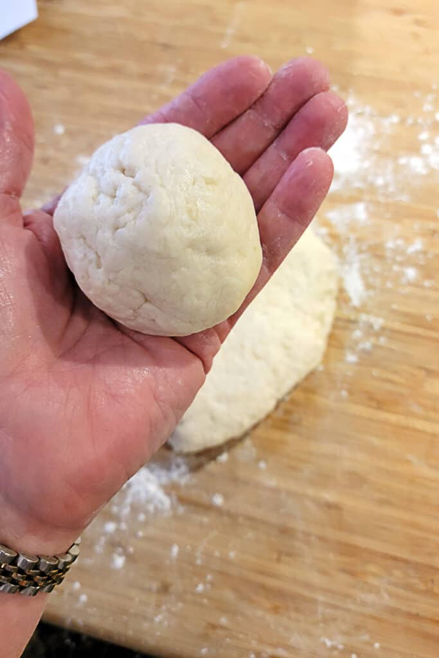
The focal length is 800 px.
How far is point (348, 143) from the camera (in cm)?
48.0
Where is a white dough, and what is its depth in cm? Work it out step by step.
Position in the image: (266, 350)
Edges: (195, 450), (331, 253)
Span in the image = √((331 - 195)² + (450 - 253)²) = 239 px
Real span ≈ 13.0 cm
Distance = focal length × real span / span in the image = 800 × 13.0 / 239 = 43.5 cm
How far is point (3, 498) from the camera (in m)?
0.333
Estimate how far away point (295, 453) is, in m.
0.421
